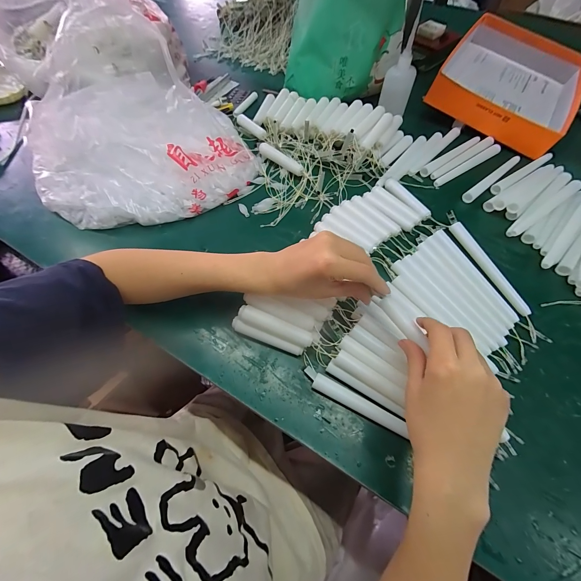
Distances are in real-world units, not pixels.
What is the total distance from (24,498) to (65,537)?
1.21 inches

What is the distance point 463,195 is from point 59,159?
2.151ft

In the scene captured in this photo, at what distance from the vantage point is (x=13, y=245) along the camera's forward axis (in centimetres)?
42.6

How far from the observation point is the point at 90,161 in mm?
475

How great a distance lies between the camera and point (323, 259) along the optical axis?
10.15 inches

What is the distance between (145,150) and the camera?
0.426 m

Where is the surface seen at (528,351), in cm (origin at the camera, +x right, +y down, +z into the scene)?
(27.6, 7.1, 33.1)

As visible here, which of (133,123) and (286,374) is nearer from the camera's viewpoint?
(286,374)

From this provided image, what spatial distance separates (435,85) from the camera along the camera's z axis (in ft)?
1.643

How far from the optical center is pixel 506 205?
0.414m

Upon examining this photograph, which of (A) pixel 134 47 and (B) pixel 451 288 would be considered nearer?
(B) pixel 451 288

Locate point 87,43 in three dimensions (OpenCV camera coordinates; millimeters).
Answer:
(-357, -433, 499)

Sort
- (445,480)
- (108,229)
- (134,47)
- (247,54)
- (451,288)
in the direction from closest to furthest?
(445,480) → (451,288) → (108,229) → (134,47) → (247,54)

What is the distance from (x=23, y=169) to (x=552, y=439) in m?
0.862

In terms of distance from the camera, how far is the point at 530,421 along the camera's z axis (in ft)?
0.971

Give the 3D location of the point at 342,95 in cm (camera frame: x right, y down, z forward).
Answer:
(10.1, -37.8, 55.1)

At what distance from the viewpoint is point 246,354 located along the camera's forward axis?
0.336 meters

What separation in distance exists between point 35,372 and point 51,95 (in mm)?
418

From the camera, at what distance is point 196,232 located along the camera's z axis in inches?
17.54

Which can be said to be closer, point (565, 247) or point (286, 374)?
point (286, 374)

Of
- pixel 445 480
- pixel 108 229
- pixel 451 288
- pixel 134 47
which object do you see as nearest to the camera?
pixel 445 480

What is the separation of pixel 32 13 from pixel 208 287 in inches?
28.56

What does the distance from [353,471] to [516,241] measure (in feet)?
1.268
